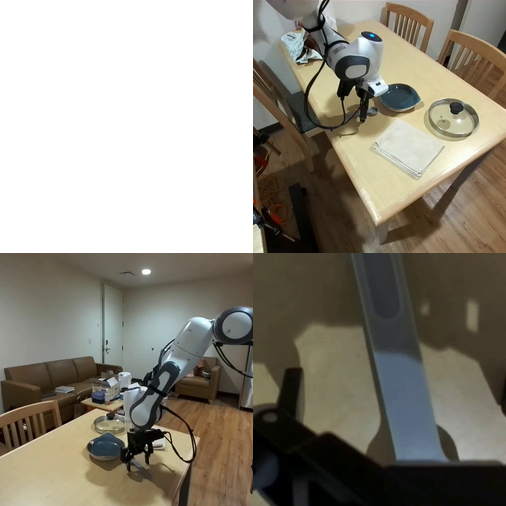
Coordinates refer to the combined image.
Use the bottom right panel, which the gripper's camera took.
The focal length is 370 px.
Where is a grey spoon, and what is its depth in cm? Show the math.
Pixel: (397, 365)
Endpoints: (366, 341), (415, 330)
Size in the image = sqrt((415 - 366)^2 + (341 - 330)^2) = 50 px
Physical size ≈ 2.1 cm
Distance = focal length * physical size / size in the image = 370 * 2.1 / 50 = 15.5 cm
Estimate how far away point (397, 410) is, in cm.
16.1
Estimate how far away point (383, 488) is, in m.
0.077
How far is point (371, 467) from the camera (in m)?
0.087
